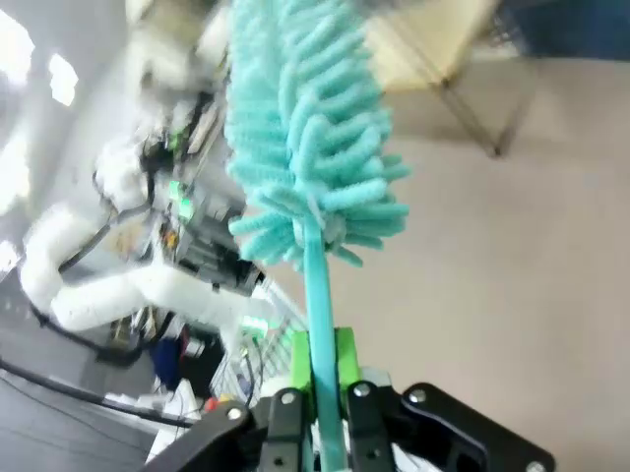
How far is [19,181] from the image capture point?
312.3 cm

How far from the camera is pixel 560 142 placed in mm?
389

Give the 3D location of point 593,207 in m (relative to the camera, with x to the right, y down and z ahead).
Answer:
(0.327, -0.041, 0.328)

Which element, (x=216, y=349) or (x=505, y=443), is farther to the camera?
(x=216, y=349)

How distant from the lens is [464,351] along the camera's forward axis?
404 mm

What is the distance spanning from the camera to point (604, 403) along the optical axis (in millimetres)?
241

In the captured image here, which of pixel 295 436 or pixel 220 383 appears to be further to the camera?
pixel 220 383

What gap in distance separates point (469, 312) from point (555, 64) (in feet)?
1.374

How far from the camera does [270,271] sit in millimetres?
857

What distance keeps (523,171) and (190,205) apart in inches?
86.65

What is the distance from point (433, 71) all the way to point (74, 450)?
3542 millimetres

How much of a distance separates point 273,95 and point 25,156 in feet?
14.572

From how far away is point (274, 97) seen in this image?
15.5cm

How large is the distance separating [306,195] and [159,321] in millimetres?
2698

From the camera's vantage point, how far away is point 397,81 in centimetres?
46.2

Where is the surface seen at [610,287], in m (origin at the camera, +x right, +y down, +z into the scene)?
(0.314, 0.048, 0.283)

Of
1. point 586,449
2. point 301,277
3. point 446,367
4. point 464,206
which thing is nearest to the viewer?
point 586,449

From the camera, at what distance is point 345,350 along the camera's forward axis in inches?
5.02

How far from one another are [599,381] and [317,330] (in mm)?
331

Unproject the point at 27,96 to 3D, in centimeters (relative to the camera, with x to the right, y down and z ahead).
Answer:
(-269.4, -136.3, 230.8)

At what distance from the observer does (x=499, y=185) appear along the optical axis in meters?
0.453

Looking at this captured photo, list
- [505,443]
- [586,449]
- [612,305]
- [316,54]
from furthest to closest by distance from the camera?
1. [612,305]
2. [586,449]
3. [316,54]
4. [505,443]

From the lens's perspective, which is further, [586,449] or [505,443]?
[586,449]
